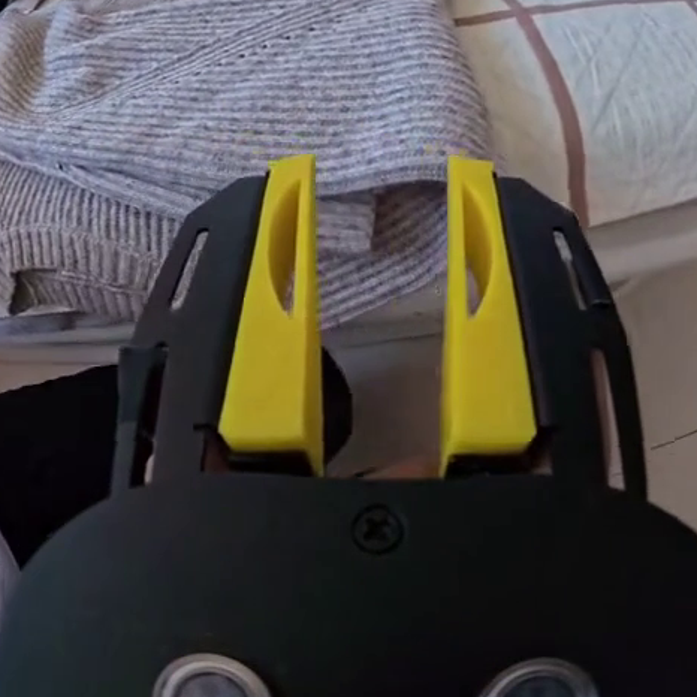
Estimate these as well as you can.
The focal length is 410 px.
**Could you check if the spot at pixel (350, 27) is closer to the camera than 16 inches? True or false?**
True

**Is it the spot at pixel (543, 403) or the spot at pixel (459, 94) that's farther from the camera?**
spot at pixel (459, 94)

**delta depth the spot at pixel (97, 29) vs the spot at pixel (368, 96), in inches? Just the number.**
1.9

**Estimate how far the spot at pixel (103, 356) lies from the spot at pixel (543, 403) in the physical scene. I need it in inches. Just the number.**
17.2

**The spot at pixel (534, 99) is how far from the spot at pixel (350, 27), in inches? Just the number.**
5.1

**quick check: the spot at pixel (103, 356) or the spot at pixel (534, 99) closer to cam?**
spot at pixel (534, 99)

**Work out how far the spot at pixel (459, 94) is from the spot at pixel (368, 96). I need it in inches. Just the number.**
2.1

